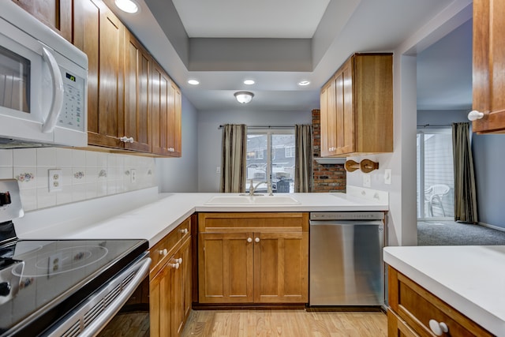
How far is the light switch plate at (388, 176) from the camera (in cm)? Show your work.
Endpoints: (387, 168), (387, 184)
Real size ~ 13.2 cm
Size in pixels = 184 - 168 = 16 px
Focal length ~ 240 px
Depth = focal length * real size / size in pixels = 240 * 13.2 / 16 = 198.0 cm
